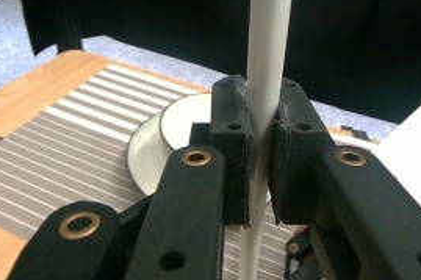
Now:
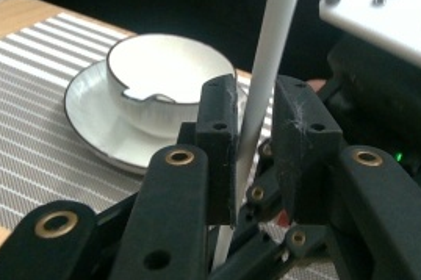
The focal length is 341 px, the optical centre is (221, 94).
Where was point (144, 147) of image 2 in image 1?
hidden
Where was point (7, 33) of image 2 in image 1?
[68, 91]
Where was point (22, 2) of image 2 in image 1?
[76, 56]
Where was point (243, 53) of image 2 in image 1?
hidden
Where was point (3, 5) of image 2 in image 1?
[61, 61]
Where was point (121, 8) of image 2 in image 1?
[153, 31]
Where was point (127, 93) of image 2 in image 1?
hidden
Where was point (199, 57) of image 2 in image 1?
hidden
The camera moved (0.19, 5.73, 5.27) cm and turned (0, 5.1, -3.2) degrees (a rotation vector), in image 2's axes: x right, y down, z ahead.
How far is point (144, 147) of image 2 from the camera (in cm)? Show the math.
In image 1: hidden, so can't triangulate
Depth by eye ≈ 30.2 cm
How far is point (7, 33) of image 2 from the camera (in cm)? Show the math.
In image 1: (68, 91)
Lens distortion: small
Without the rotation = (68, 91) rotated by (0, -5.1, 3.2) degrees = (30, 81)
Parallax in y = 81 − 33 = 48 px
Pixels from centre = 81 − 94 = -13 px
Depth = (focal length × move down − pixels from centre × move ahead) / parallax = (341 × 5.73 − (-13) × 5.27) / 48 = (1953.93 − (-68.51)) / 48 = 2022.44 / 48 = 42.1 cm
